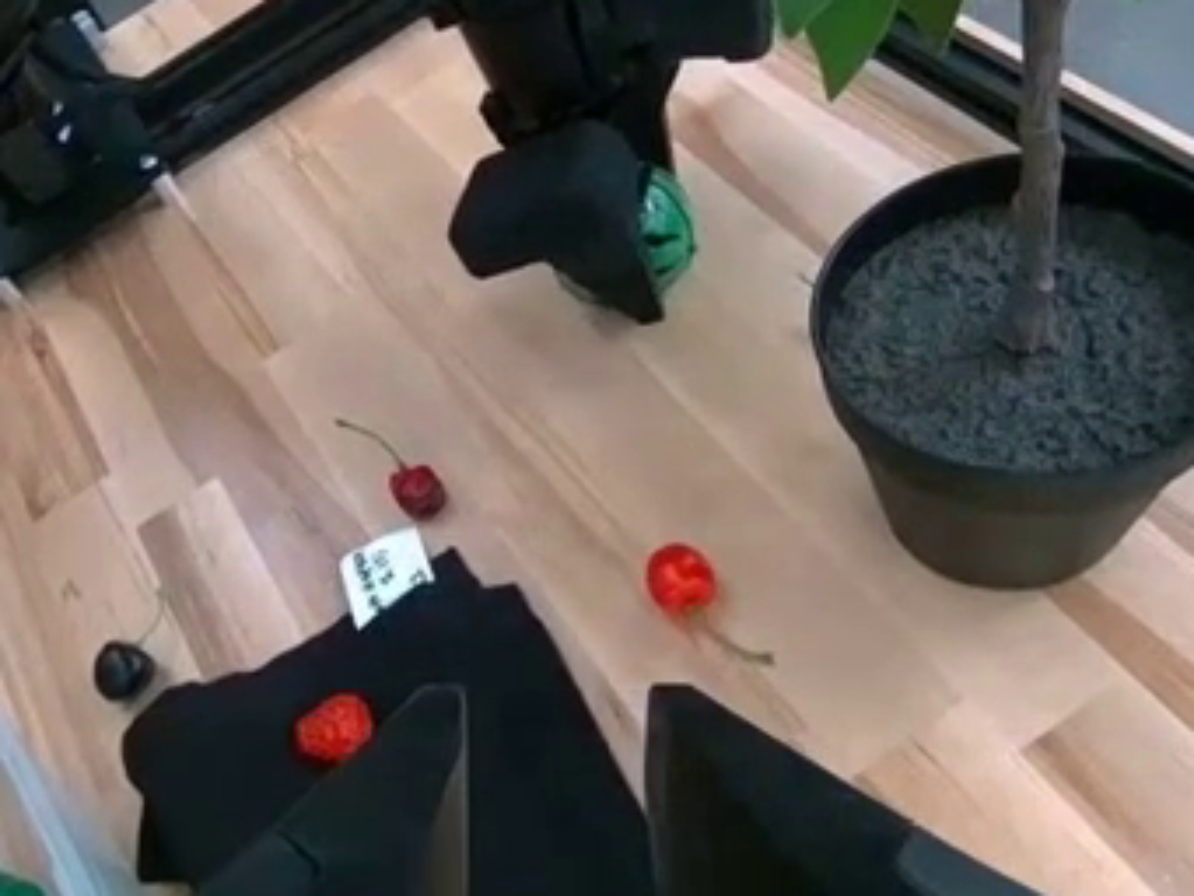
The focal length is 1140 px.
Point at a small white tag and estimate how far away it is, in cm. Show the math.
Location: (383, 568)
Opposite edges: (347, 595), (427, 549)
Span in the image = sqrt((427 - 347)**2 + (595 - 549)**2) = 92 px
Physical span ~ 3.7 cm
Distance from the camera = focal length * physical span / span in the image = 1140 * 3.7 / 92 = 45.8 cm
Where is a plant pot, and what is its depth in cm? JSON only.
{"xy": [1006, 530], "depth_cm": 33.6}
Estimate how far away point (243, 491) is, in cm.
50.7
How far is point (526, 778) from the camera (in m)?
0.386
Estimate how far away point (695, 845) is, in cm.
8.8
